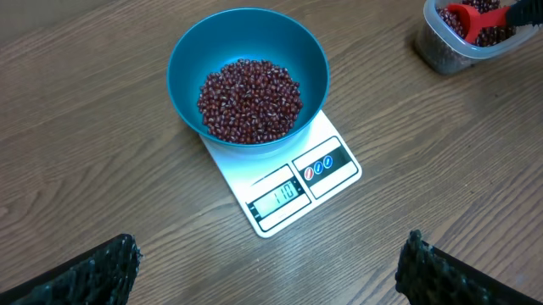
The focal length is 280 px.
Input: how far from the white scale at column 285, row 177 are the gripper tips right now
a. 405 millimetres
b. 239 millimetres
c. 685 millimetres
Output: b. 239 millimetres
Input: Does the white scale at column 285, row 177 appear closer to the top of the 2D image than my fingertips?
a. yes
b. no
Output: a. yes
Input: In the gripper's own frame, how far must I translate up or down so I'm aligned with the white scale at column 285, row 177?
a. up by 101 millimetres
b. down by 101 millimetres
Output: b. down by 101 millimetres
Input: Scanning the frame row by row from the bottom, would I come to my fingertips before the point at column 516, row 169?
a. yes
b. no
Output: a. yes
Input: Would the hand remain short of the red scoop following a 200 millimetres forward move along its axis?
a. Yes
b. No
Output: a. Yes
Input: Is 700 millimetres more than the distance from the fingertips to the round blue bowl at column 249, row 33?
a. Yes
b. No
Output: a. Yes
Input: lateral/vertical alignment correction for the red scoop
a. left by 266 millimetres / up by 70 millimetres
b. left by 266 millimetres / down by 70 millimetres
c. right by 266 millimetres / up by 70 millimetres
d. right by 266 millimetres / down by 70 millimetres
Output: c. right by 266 millimetres / up by 70 millimetres
